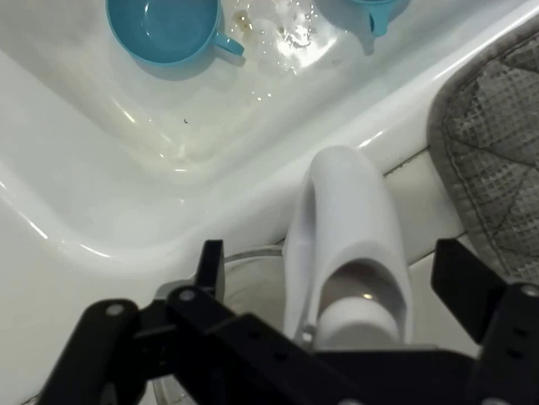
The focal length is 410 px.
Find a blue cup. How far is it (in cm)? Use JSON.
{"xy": [165, 30], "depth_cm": 38.7}
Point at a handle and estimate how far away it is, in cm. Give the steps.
Location: (232, 46)
Endpoints: (213, 36), (242, 52)
Apparent size = √((242 − 213)² + (52 − 36)²) = 33 px
Actual size ≈ 2.9 cm
Distance from the camera = focal length × actual size / apparent size = 410 × 2.9 / 33 = 36.0 cm
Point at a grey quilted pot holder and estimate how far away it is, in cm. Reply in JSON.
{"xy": [519, 118], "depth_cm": 21.3}
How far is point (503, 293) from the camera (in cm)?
11.9
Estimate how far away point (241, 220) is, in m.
0.247
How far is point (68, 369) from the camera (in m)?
0.088
